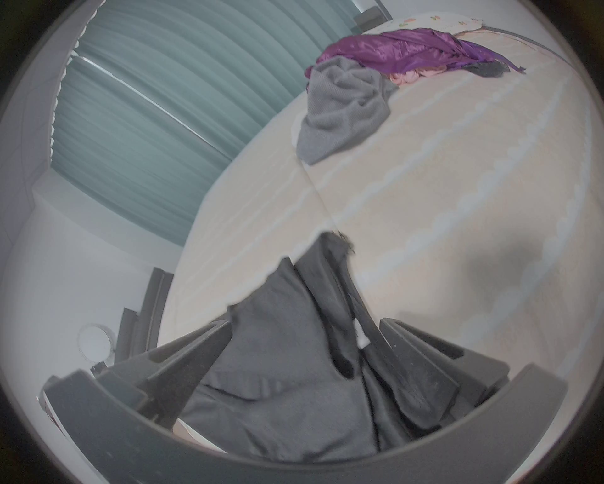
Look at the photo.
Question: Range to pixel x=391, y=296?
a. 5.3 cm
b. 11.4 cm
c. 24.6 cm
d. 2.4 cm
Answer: b. 11.4 cm

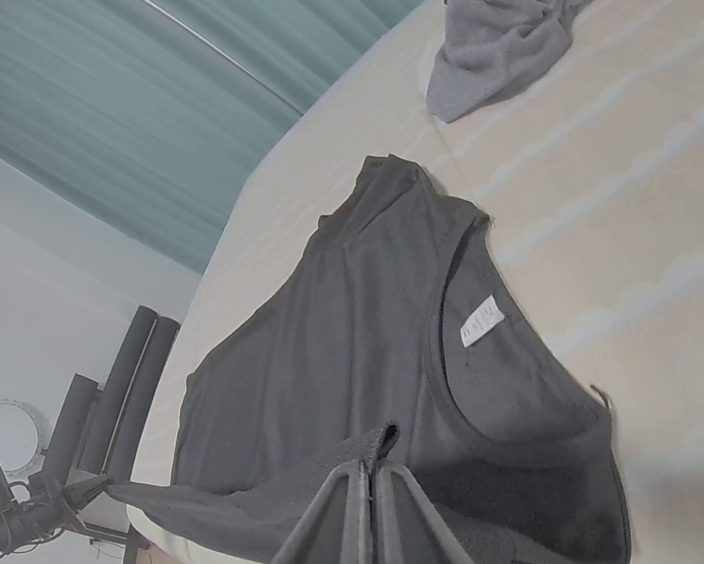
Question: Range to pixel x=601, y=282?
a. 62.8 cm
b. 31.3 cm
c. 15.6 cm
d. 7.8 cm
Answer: c. 15.6 cm

